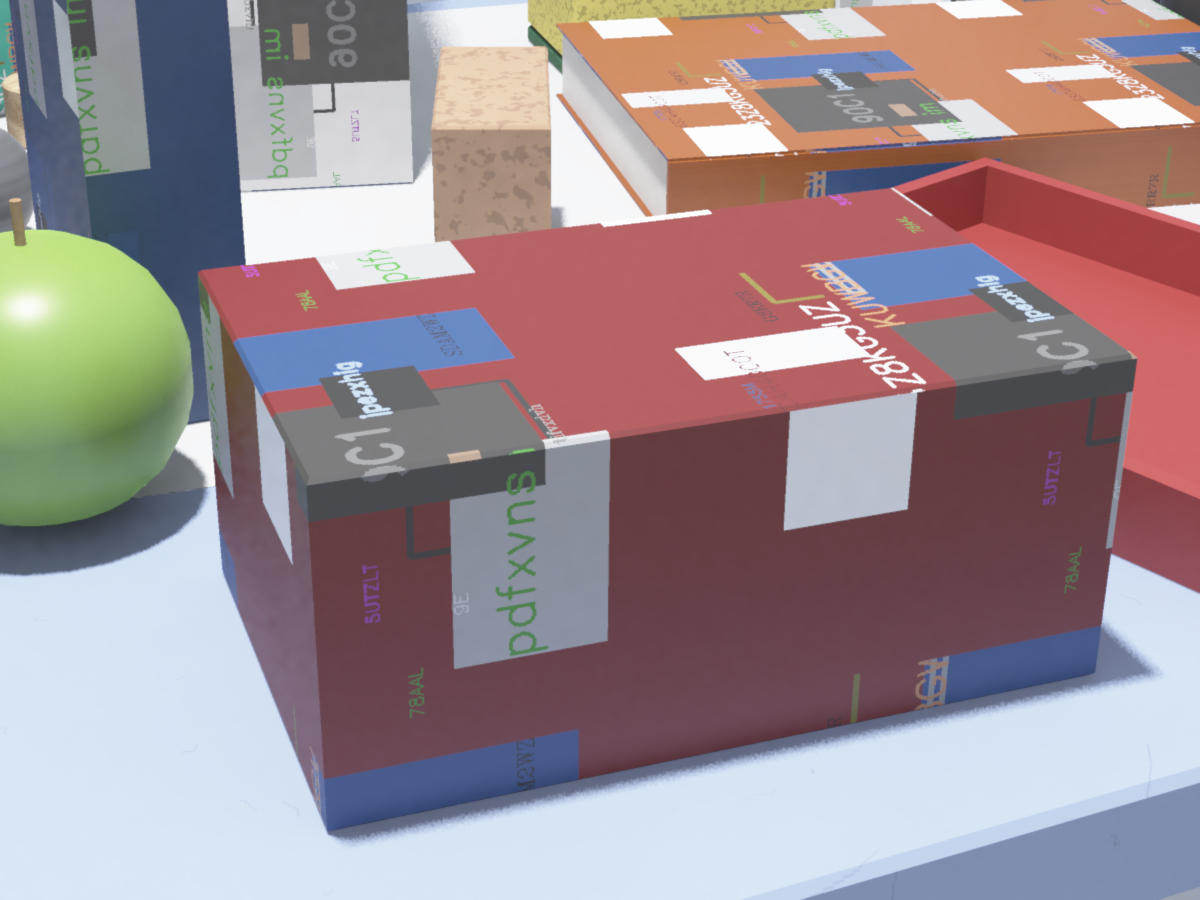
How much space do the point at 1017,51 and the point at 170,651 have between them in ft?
1.388

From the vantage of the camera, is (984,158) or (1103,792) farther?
(984,158)

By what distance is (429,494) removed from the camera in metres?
0.350

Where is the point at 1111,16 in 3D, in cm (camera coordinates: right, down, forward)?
(18.9, -16.0, 77.3)

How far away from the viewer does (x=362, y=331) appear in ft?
1.298

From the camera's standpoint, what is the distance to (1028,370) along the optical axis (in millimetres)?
383

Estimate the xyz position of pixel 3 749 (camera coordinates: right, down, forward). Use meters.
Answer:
(-0.113, 0.057, 0.395)

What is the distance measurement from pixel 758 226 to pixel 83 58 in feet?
0.516

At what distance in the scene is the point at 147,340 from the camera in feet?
1.480

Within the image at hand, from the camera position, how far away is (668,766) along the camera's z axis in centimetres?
39.2

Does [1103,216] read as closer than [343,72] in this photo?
Yes

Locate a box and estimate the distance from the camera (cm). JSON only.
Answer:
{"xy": [491, 142], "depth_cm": 55.9}

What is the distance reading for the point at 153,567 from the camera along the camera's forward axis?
45.7 centimetres

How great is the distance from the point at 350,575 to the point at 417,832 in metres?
0.053

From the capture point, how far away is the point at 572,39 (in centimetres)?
73.9

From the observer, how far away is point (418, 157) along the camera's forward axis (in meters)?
0.706

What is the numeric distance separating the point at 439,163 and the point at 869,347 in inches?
7.96

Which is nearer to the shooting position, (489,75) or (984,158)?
(489,75)
